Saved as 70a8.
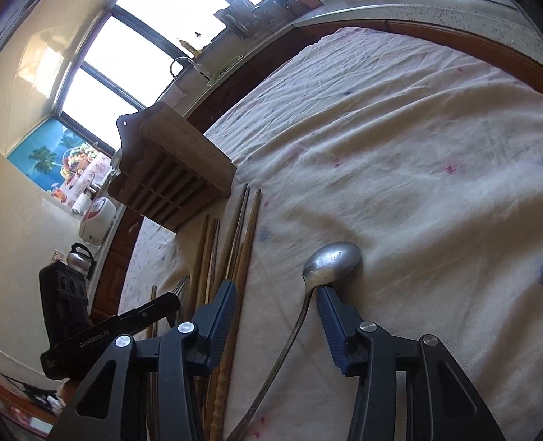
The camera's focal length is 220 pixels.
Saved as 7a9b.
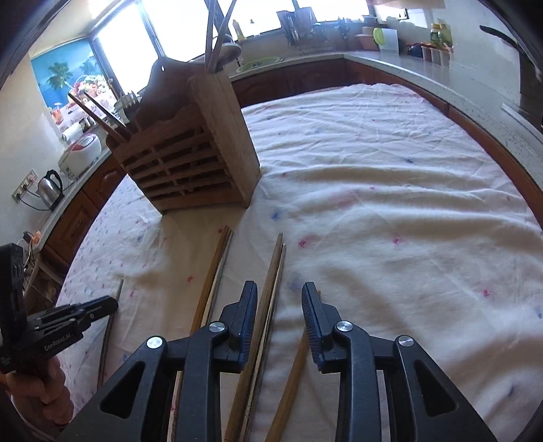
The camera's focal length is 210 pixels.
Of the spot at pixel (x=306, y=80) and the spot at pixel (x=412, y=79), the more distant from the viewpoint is the spot at pixel (x=306, y=80).
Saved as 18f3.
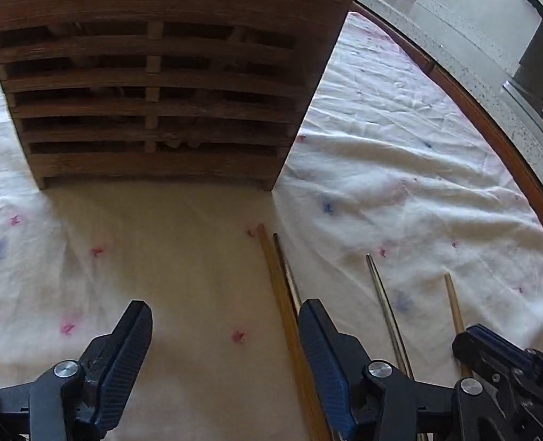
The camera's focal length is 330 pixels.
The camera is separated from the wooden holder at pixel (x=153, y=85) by 12.2 centimetres.
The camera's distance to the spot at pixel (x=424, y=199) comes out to 23.7 centimetres.
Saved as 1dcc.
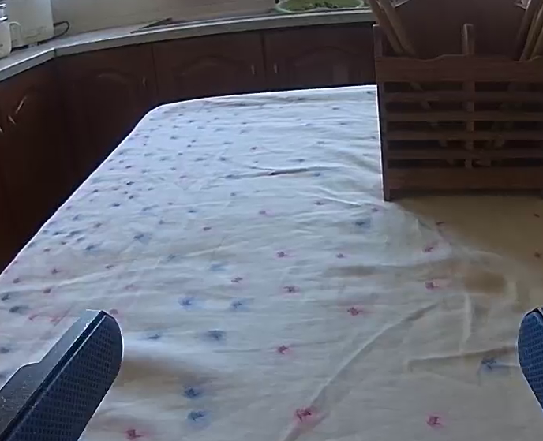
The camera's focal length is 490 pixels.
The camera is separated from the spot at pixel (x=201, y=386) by 22.7 centimetres.
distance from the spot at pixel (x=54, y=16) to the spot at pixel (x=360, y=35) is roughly 141.3 centimetres
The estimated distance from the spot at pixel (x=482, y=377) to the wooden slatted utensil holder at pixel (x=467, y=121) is 20.5 centimetres.
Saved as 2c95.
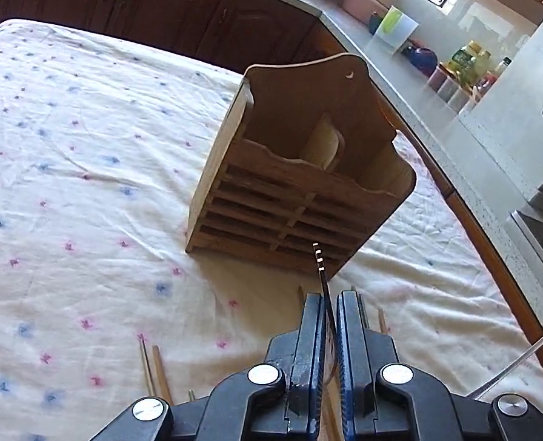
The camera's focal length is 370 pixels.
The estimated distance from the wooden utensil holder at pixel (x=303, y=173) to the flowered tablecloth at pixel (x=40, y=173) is 22.4 centimetres.
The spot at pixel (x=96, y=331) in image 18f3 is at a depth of 11.9 centimetres.
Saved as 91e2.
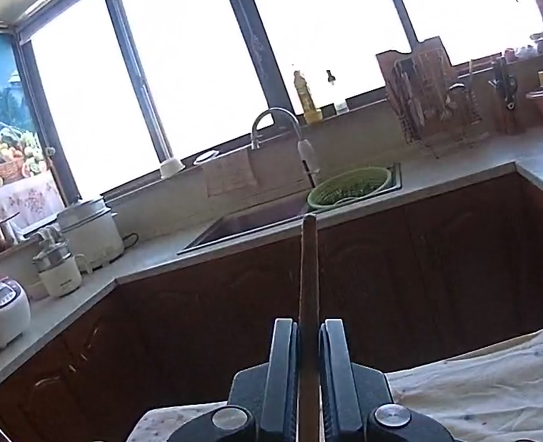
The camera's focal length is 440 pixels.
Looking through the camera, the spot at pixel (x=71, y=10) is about 209.4 centimetres away.
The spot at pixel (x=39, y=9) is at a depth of 208.6 centimetres.
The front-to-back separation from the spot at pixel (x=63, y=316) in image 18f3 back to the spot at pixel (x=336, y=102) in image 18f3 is 16.3 centimetres.
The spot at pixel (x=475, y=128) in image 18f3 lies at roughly 37.6 centimetres from the camera.
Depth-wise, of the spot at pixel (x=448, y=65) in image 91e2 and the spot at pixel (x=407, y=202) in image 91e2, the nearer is the spot at pixel (x=407, y=202) in image 91e2.
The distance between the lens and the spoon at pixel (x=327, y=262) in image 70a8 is 11.8 centimetres.
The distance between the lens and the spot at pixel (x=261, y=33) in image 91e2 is 188.7 centimetres.
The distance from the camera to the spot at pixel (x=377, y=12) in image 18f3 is 50.2 centimetres.
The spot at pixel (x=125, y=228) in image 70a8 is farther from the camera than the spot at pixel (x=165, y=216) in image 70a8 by 84.4 centimetres.
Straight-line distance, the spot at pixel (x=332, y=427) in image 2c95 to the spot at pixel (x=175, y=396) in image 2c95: 11.4 centimetres.
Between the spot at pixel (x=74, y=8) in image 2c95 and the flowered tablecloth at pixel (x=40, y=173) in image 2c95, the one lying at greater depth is the spot at pixel (x=74, y=8) in image 2c95.
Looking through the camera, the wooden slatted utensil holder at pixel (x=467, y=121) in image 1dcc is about 33.8 centimetres away.
